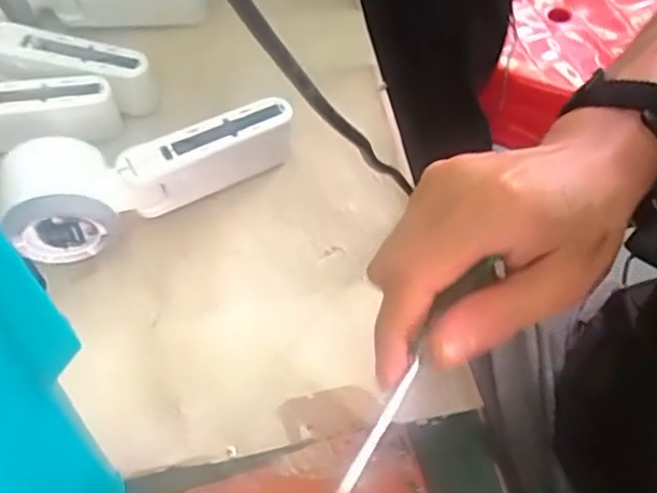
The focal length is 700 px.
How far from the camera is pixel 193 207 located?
41.9cm

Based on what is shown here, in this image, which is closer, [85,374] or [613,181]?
[613,181]

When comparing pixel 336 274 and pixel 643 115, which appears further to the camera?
pixel 336 274

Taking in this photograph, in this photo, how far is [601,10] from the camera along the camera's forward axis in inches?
34.98

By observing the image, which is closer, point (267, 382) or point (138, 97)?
point (267, 382)

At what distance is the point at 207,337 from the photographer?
0.38 m

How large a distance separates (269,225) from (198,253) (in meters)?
0.04

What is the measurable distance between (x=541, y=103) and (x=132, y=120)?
1.732 ft

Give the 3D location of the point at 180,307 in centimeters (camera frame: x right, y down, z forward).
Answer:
(-8.2, 3.3, 38.9)

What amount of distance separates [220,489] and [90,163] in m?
0.20

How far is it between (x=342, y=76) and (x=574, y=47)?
50.4 centimetres

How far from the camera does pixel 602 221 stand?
283mm

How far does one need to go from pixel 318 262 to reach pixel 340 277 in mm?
16

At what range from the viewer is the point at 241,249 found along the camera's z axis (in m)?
0.41

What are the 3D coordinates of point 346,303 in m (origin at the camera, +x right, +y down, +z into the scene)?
(0.010, 0.032, 0.388)

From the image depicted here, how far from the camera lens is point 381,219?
1.364 feet

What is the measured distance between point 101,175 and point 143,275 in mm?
60

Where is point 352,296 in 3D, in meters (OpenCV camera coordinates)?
(0.014, 0.028, 0.390)

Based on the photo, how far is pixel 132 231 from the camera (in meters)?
0.41

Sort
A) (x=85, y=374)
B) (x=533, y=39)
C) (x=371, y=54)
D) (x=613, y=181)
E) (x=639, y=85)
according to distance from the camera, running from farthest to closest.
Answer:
(x=533, y=39) > (x=371, y=54) > (x=85, y=374) > (x=639, y=85) > (x=613, y=181)

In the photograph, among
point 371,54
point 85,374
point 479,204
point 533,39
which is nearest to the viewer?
point 479,204

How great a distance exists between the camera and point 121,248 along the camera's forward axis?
407 millimetres

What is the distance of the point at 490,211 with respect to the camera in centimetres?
26.5
